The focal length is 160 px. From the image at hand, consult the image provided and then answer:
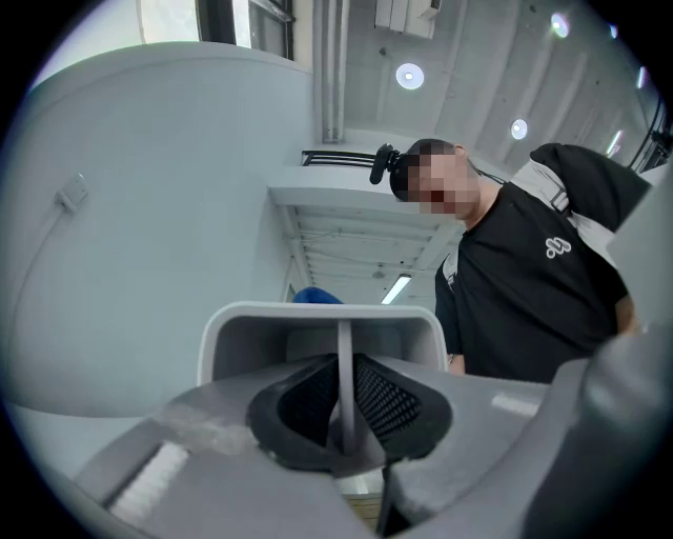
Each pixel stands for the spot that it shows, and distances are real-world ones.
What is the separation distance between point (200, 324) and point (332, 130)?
341.5 cm

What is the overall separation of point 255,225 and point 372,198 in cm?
101.6

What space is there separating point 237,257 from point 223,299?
294mm

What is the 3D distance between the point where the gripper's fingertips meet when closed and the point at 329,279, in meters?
2.88

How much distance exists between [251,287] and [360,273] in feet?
6.09

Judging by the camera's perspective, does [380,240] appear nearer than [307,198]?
No

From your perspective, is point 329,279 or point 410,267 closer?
point 410,267

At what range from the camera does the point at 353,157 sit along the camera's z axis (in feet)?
6.33

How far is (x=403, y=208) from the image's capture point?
1389 mm

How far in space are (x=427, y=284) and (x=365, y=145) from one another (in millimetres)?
2981

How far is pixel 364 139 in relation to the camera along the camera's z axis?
98.75 inches

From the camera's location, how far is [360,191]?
4.166 ft

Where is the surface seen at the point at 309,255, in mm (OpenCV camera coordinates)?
(-499, -298, 2429)

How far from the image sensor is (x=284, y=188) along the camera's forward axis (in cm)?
126.0

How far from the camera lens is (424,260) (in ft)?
7.07

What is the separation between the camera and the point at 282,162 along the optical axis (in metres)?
1.38

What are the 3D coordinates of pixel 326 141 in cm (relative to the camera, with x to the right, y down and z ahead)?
(-29.2, -253.2, 250.9)

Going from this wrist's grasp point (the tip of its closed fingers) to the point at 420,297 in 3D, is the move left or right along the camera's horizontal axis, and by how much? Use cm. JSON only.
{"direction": "right", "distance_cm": 172.8}

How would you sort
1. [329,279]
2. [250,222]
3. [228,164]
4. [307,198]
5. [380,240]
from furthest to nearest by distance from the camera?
[329,279] > [380,240] > [307,198] > [250,222] > [228,164]

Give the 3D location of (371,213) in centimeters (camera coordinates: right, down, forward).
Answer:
(33.7, -69.3, 171.5)

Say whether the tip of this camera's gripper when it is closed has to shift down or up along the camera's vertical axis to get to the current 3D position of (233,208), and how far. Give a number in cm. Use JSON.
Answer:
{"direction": "up", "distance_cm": 46.7}

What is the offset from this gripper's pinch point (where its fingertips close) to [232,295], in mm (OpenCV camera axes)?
(-741, 87, 837)

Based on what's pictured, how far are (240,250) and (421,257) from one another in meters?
2.22

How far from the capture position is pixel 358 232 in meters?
1.96

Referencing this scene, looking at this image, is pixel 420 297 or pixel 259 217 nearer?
pixel 259 217

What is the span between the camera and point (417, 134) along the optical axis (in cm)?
232.9

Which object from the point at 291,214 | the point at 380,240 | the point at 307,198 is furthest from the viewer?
the point at 380,240
